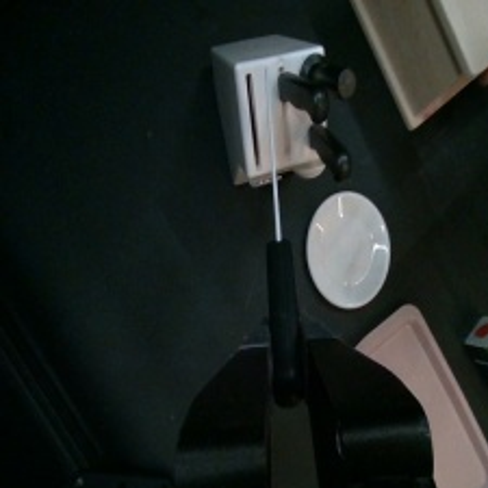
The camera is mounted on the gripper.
camera range to the pink cutting board located at <445, 426>	0.39 m
depth of the white plate located at <350, 246>	0.37 m
the white plate located at <350, 246> grip opening	0.09 m
